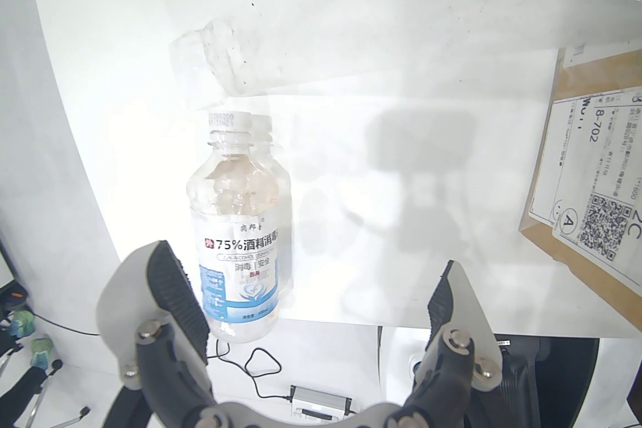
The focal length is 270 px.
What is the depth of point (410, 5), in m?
0.156
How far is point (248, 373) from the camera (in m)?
1.248
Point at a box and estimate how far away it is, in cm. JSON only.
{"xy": [602, 210], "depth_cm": 11.7}
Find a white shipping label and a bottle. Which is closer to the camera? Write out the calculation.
White shipping label: pixel (584, 162), depth ~ 12.9 cm
Bottle: pixel (232, 193), depth ~ 18.1 cm
Comparison: 12.9 < 18.1
Closer to the camera: white shipping label
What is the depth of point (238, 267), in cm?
19.6
